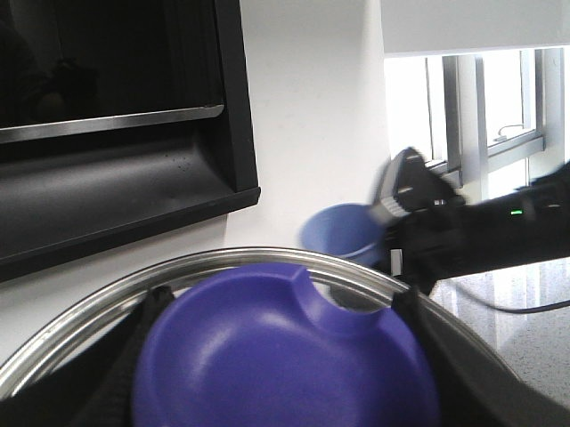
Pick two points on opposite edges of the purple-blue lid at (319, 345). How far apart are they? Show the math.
Actual size ≈ 5.5 cm
Edges: (144, 345), (419, 345)
Size in the image = 419 - 144 = 275 px
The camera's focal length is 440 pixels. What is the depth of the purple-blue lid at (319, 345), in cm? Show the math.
Depth = focal length * actual size / size in the image = 440 * 5.5 / 275 = 8.8 cm
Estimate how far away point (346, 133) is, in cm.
74.8
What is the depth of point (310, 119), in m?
0.69
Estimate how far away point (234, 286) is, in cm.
9.5
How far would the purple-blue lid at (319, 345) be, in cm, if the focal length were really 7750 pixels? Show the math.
Depth = focal length * actual size / size in the image = 7750 * 5.5 / 275 = 155.0 cm
